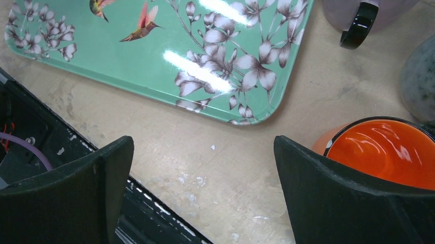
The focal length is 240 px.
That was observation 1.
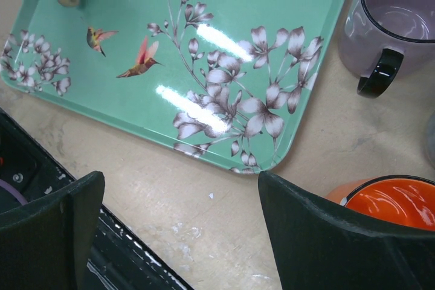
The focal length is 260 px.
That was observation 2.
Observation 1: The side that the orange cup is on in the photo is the right.
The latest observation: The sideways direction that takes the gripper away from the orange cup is left.
